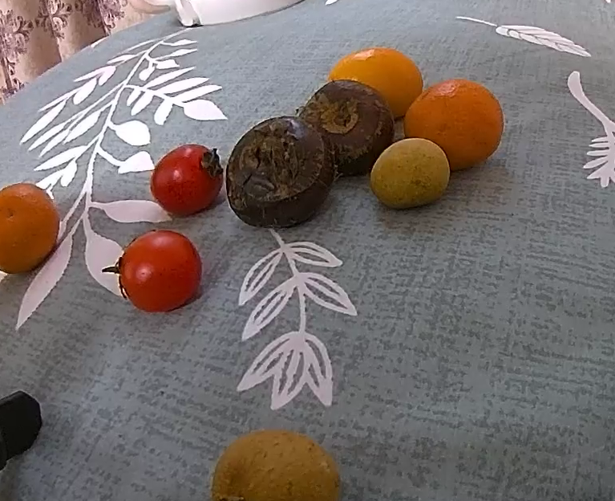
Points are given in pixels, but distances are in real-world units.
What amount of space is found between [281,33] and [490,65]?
16.8 cm

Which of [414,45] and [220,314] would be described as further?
[414,45]

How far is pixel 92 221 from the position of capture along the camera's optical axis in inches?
8.49

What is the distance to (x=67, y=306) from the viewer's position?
6.91 inches

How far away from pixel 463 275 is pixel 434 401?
0.045m

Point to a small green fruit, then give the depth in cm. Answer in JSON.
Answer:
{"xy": [410, 173], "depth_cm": 16.8}

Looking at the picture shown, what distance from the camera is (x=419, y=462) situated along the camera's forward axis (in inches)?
4.20

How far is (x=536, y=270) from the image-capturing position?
14.4 centimetres

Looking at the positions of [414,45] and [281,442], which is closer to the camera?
[281,442]

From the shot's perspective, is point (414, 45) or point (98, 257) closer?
point (98, 257)

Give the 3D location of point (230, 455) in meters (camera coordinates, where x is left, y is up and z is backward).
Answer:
(0.018, -0.043, -0.099)

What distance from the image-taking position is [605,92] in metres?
0.228

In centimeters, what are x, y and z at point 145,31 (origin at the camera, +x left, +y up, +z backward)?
(17.9, 24.0, -47.5)

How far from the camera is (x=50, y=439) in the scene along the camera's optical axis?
0.131 m

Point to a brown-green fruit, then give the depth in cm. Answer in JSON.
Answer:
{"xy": [274, 487], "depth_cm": 9.0}

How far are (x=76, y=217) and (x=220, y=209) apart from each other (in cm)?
8.0

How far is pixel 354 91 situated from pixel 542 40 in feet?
0.602

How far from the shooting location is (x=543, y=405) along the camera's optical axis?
11.0 cm

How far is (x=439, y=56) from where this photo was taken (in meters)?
0.278
